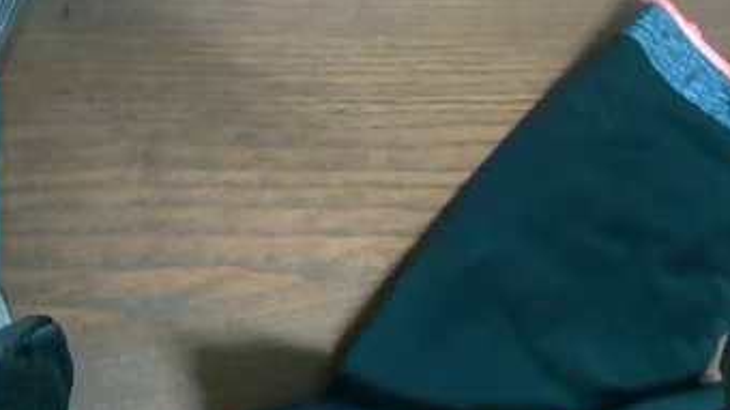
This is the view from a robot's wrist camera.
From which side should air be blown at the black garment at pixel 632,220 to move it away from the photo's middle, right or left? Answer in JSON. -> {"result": "left"}
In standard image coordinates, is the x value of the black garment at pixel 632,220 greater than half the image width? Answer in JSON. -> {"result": "yes"}
